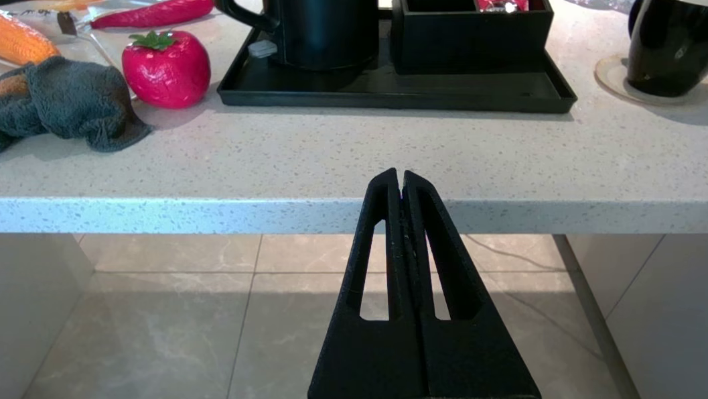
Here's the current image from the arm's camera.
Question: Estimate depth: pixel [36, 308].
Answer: ~123cm

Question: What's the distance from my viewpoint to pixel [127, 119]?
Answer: ~40cm

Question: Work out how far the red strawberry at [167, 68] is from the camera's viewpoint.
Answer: ~40cm

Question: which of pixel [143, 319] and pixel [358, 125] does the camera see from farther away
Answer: pixel [143, 319]

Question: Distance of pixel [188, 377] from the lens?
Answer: ~121cm

